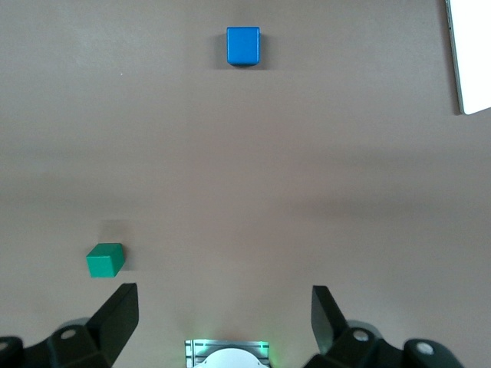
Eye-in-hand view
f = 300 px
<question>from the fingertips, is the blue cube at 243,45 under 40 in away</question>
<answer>Yes.</answer>
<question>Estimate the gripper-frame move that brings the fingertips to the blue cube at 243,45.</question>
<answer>0.3 in right, then 9.2 in up, then 12.1 in forward.</answer>
